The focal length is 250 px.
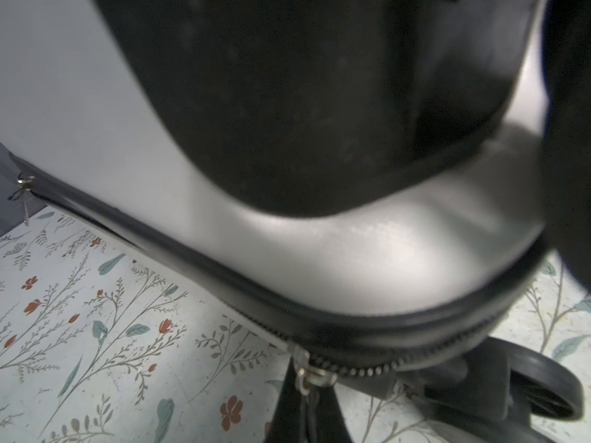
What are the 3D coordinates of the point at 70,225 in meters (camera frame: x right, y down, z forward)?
(-0.304, 0.005, 0.349)

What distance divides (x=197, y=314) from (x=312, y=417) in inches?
7.21

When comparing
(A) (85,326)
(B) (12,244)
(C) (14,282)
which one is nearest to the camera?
(A) (85,326)

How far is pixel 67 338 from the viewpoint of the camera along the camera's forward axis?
0.773 feet

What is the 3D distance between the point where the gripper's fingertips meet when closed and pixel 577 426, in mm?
158

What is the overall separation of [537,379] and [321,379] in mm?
100

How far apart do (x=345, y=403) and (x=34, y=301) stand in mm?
333

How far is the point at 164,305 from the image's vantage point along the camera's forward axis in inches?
9.19

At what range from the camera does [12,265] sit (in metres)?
0.322

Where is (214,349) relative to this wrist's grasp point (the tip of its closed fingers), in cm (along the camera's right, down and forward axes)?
(-6.6, 4.2, 10.3)

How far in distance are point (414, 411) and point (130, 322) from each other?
0.238m

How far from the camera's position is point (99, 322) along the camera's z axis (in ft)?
0.781

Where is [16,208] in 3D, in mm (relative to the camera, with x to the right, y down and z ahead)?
(-438, -19, 408)

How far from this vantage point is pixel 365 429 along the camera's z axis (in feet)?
0.478

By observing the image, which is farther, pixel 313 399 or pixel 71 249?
pixel 71 249

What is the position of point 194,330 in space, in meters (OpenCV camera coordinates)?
(-0.084, 0.086, 0.211)

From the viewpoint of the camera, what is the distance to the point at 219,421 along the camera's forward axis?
166 millimetres

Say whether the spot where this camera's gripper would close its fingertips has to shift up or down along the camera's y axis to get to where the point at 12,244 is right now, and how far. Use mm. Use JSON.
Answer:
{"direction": "up", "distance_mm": 22}

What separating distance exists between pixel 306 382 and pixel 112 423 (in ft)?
0.638

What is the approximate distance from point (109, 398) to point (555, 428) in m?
0.288

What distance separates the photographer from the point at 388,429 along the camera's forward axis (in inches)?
5.64

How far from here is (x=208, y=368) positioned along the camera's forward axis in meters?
0.189

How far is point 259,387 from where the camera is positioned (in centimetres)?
17.3

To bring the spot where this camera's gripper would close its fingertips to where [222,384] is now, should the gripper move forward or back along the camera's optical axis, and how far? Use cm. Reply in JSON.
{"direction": "forward", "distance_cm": 8.6}

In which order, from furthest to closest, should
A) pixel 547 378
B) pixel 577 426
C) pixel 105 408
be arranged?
1. pixel 105 408
2. pixel 577 426
3. pixel 547 378

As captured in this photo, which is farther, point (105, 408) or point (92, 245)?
point (92, 245)

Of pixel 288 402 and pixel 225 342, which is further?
pixel 225 342
